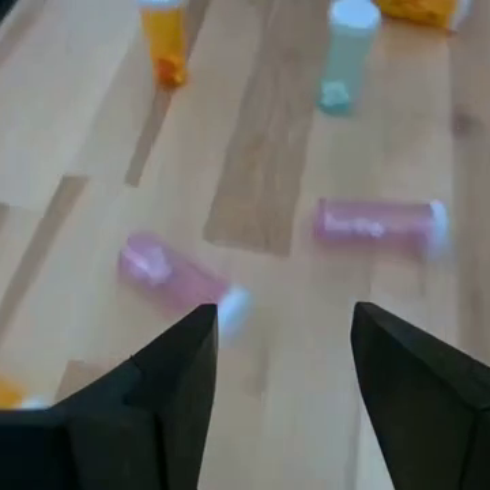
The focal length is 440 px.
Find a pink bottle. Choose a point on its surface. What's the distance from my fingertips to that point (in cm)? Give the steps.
Where the fingertips would meet: pixel (288, 322), depth ≈ 10.9 cm
Pink bottle: pixel (155, 267), depth ≈ 22.6 cm
Forward = object depth - fingertip depth = 22.6 - 10.9 = 11.7 cm
Right of the fingertips ≈ -5.7 cm
Down from the fingertips ≈ -0.8 cm
Distance = √(forward² + right² + down²) = √(11.7² + (-5.7)² + (-0.8)²) = 13.0 cm
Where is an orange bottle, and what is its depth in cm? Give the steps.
Pixel: (165, 52)
Edge pixels: (150, 44), (185, 41)
Size in pixels = √((185 - 150)² + (44 - 41)²) = 35 px
Physical size ≈ 2.1 cm
Distance = focal length · physical size / size in pixels = 440 · 2.1 / 35 = 26.4 cm
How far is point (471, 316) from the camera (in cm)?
21.6
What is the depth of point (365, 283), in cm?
22.4
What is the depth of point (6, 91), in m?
0.28
